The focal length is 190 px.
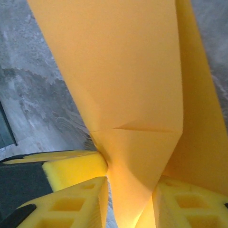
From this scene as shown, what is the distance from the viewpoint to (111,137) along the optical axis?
0.377 feet

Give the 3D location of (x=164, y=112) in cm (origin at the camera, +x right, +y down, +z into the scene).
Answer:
(2.2, -0.1, 7.9)

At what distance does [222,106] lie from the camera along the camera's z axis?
0.199 feet

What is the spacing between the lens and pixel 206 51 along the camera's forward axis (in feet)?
0.192

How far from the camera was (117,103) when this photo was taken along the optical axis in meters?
0.102

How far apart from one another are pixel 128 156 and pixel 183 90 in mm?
52

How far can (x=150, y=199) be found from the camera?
10.3 cm

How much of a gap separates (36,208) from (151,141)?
54 mm

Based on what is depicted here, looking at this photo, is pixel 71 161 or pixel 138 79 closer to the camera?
pixel 138 79

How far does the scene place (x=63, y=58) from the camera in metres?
0.131

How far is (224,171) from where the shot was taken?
6.7 centimetres

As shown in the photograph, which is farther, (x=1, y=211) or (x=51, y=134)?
(x=51, y=134)

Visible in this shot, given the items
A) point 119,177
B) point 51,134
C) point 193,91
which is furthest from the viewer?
point 51,134

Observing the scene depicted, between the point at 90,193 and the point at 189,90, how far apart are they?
0.180 feet

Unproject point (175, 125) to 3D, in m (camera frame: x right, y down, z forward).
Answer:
(0.026, 0.005, 0.077)

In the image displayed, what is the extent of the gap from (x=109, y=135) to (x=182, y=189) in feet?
0.185

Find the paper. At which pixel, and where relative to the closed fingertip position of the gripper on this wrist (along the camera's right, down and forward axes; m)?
(123,71), offset (-0.004, -0.056, -0.003)

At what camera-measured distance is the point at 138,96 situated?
88 mm
